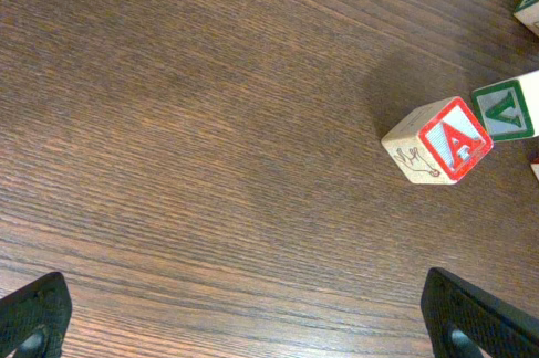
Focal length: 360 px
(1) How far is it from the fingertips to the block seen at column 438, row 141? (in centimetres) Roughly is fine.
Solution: 12 centimetres
